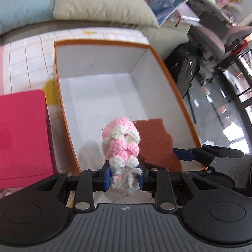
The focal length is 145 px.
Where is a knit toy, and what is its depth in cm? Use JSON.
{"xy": [120, 144], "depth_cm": 13.3}
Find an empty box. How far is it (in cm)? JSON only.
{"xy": [105, 93], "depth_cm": 32.7}
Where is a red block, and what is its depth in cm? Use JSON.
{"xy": [9, 135], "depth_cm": 12.3}
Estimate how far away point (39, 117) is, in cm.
14.5
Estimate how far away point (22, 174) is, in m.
0.119
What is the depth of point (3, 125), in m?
0.122
